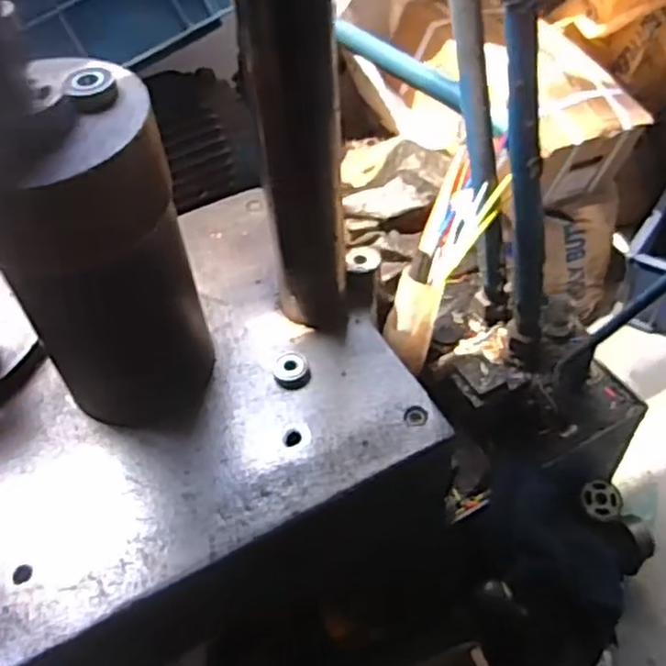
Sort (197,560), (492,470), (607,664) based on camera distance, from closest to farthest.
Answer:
(197,560)
(492,470)
(607,664)

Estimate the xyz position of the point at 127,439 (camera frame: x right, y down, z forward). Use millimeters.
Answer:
(-171, 89, 585)

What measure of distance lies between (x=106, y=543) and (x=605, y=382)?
576 mm

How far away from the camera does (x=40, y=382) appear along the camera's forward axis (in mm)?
629

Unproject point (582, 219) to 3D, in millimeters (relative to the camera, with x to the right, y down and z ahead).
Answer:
(387, -175, 1091)

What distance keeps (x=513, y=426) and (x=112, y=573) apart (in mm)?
419

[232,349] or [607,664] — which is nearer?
[232,349]

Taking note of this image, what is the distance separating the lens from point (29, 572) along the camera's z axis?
51.5cm

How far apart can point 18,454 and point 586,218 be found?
2.870 feet

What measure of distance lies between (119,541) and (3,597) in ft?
0.283

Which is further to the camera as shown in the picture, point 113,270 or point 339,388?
point 339,388

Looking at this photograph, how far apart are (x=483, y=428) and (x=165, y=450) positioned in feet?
1.107

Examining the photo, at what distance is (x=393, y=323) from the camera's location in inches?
27.76

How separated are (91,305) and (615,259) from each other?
38.50 inches

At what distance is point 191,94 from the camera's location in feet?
2.945

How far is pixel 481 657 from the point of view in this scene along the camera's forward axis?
677 mm

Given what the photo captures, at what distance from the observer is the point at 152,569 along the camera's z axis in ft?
1.688

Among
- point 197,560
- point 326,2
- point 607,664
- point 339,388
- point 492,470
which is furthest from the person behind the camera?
point 607,664

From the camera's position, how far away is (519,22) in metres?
0.502

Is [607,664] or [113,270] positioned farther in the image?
[607,664]

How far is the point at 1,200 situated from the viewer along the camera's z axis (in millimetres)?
379

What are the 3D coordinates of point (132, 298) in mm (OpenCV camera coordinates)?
(-144, -25, 506)

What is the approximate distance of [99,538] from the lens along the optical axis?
20.94 inches
